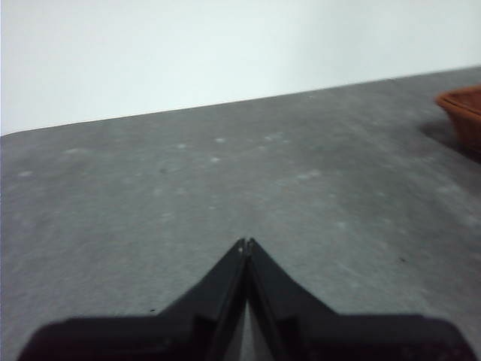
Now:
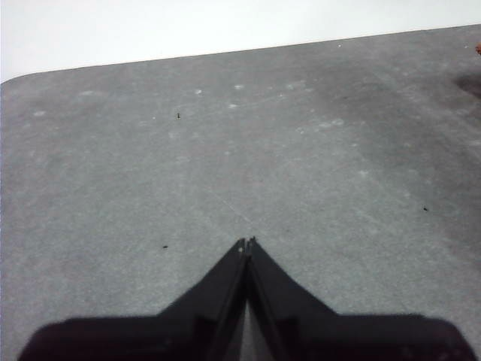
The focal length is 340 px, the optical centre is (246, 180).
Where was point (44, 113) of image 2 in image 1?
[30, 173]
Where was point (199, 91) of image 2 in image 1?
[182, 145]
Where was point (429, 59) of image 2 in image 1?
[396, 108]
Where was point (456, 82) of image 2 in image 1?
[421, 129]
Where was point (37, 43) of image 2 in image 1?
[22, 102]
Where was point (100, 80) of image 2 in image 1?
[85, 137]
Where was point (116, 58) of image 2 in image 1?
[100, 114]
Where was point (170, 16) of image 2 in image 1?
[153, 74]
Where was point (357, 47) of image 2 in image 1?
[329, 97]
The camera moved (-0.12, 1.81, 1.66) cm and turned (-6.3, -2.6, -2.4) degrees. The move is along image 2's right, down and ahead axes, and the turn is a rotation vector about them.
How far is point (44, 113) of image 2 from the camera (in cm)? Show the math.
In image 1: (30, 173)
Lens distortion: small
With the camera's turn undone = (30, 173) rotated by (6.3, 2.6, 2.4) degrees = (50, 127)
Disparity in y = 127 - 113 = 14 px
Pixels from centre = 127 - 180 = -53 px
Depth = (focal length * move down - pixels from centre * move ahead) / disparity = (340 * 1.81 - (-53) * 1.66) / 14 = (615.4 - (-87.98)) / 14 = 703.38 / 14 = 50.2 cm
